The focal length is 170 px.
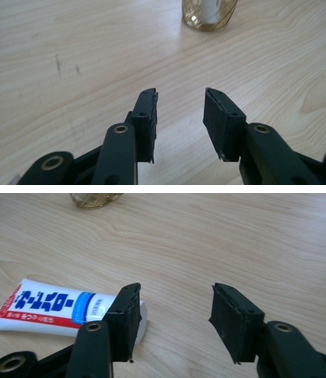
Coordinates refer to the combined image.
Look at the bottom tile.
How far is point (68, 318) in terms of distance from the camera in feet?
0.47

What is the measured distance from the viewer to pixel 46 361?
0.06 meters

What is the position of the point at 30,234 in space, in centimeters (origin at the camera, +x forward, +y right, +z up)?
(25.6, -19.9, 7.7)

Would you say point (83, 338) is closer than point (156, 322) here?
Yes

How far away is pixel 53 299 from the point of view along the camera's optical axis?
15.5cm

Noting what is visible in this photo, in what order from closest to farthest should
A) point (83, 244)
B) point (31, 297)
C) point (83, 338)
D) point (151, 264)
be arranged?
point (83, 338)
point (31, 297)
point (151, 264)
point (83, 244)

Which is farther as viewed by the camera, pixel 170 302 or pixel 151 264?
pixel 151 264

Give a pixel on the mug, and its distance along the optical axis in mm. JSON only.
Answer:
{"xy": [96, 198], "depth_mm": 276}

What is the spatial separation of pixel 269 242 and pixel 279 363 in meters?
0.22

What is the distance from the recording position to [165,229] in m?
0.25

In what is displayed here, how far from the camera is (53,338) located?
0.544ft

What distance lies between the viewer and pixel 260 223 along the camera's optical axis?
0.822 feet

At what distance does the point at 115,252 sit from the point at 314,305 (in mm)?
231

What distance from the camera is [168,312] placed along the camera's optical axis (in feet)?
0.58

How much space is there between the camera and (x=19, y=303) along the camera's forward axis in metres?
0.16

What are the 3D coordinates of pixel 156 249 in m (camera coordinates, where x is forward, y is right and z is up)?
(0.228, -0.008, 0.047)

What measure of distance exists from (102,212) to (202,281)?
0.20 meters

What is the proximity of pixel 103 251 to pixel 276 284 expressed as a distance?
0.695ft
